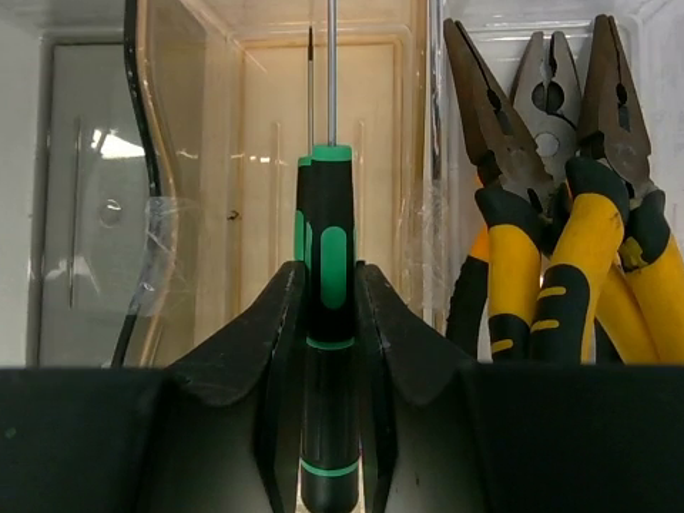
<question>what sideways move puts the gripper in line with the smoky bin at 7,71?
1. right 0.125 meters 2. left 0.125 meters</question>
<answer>2.</answer>
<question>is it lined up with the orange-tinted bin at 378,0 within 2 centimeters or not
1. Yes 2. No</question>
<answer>2.</answer>
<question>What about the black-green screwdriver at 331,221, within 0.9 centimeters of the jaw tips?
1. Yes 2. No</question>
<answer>2.</answer>
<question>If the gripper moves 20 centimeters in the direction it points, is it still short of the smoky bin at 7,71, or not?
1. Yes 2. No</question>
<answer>2.</answer>
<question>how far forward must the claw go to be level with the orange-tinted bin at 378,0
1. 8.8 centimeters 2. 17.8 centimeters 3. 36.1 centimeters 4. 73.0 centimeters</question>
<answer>1.</answer>
